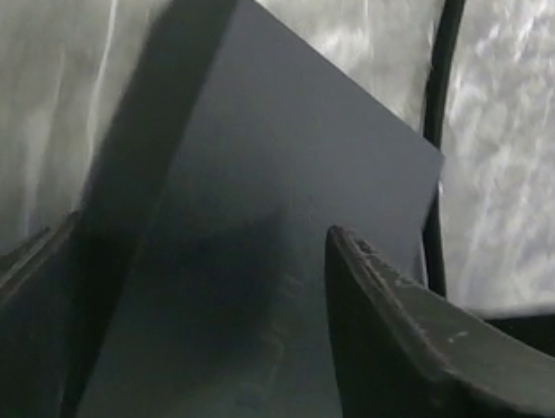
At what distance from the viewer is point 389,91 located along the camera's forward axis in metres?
0.234

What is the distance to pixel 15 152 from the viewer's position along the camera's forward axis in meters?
0.150

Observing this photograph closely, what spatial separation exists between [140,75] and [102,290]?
0.164 feet

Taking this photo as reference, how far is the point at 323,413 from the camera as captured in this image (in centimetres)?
19.7

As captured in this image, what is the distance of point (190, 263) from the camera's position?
15.5 cm

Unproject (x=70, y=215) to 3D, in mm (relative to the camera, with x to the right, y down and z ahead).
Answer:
(-46, 1, 152)

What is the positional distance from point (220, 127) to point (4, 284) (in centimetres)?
6.6

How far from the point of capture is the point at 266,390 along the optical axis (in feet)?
0.588

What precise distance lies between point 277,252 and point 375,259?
53 mm

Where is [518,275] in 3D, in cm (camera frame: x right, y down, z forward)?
(10.6, 2.9, 31.8)

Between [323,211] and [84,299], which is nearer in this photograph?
[84,299]

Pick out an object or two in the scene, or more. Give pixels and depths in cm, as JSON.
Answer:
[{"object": "switch port", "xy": [281, 154], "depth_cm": 16.9}]

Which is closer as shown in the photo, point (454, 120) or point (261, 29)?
point (261, 29)

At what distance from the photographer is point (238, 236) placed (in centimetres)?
16.3

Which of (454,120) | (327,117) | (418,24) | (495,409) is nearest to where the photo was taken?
(495,409)

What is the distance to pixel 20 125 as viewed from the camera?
149 mm

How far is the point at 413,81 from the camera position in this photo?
0.241 metres

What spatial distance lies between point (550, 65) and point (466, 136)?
0.224 feet
